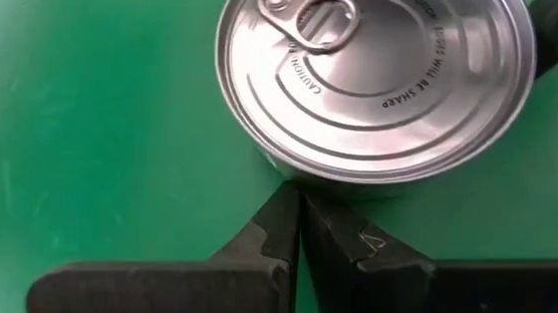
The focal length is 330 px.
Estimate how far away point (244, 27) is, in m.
0.098
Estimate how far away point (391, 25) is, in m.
0.093
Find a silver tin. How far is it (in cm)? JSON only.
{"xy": [376, 112], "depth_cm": 8.6}
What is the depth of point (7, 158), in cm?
13.0
